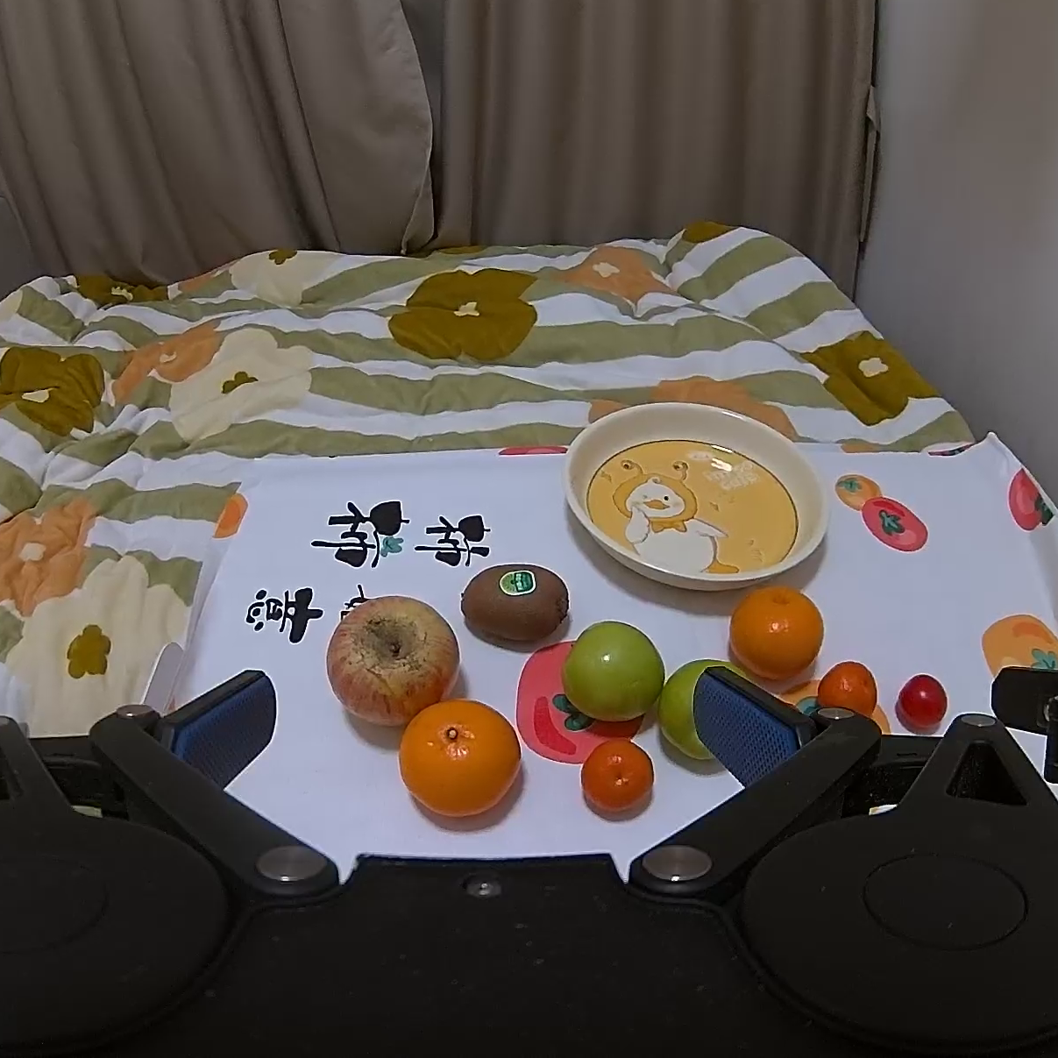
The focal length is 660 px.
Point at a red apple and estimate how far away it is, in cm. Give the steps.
Pixel: (394, 660)
Edge pixels: (337, 696), (445, 621)
Size in pixels = √((445 − 337)² + (696 − 621)²) = 131 px
True size ≈ 7.2 cm
Depth = focal length × true size / size in pixels = 660 × 7.2 / 131 = 36.3 cm
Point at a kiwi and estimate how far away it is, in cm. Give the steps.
Pixel: (514, 605)
Edge pixels: (460, 604), (569, 604)
Size in pixels = 569 − 460 = 109 px
True size ≈ 6.7 cm
Depth = focal length × true size / size in pixels = 660 × 6.7 / 109 = 40.6 cm
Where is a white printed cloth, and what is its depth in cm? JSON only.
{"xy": [670, 813], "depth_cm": 31.6}
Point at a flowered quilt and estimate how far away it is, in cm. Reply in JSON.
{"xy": [319, 358], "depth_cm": 103.2}
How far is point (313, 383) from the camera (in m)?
0.97
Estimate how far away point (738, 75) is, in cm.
111.8
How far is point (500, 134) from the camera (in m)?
1.25
